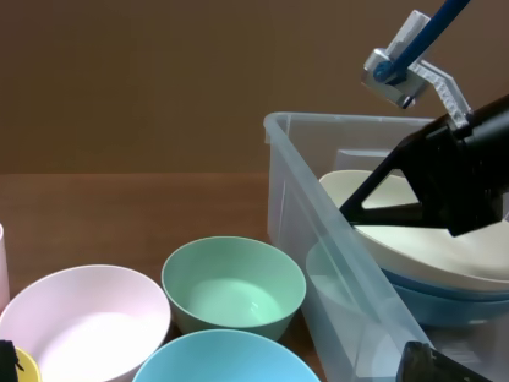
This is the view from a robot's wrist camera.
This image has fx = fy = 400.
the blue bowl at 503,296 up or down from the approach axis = down
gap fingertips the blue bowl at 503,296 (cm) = 29
